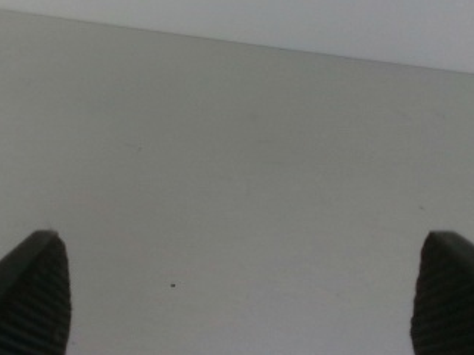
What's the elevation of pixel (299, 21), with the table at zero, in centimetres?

3.9cm

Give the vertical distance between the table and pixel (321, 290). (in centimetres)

0.0cm

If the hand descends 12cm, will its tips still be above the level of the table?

Yes

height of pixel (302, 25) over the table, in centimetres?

3.5cm

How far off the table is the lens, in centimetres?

31.1cm

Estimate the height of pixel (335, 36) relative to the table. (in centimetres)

2.7cm

